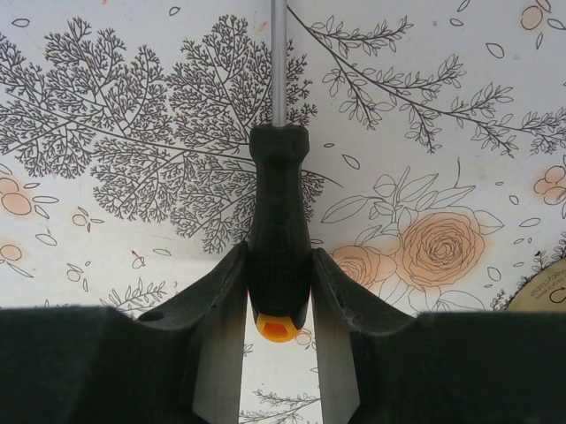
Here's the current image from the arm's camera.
* **point 107,195 depth value:** 0.139 m
* **proximity winner point 177,190 vs point 276,385:** point 177,190
* **range point 52,203 to the screwdriver at pixel 279,238:** 0.094 m
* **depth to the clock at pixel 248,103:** not in view
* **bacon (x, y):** no bacon visible
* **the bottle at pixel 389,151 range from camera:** no bottle visible
